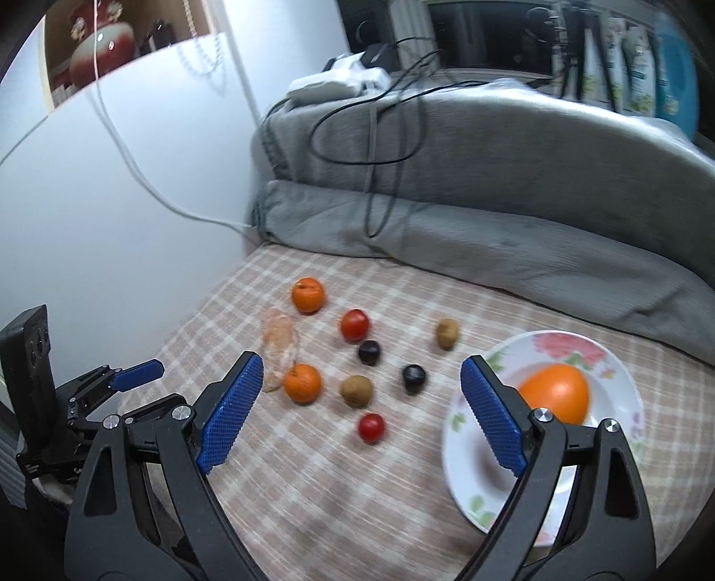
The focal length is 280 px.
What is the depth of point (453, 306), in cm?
28.8
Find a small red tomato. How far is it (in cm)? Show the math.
Location: (356, 323)
Endpoints: (354, 309), (354, 341)
Size in pixels = 341 - 309 = 32 px
Real size ~ 3.3 cm
Distance from the camera = focal length * real size / size in pixels = 280 * 3.3 / 32 = 28.9 cm
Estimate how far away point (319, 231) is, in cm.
39.7
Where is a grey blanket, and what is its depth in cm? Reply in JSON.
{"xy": [512, 178], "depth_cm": 24.4}
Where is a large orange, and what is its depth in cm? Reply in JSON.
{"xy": [301, 382], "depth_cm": 23.0}
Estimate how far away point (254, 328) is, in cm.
32.6
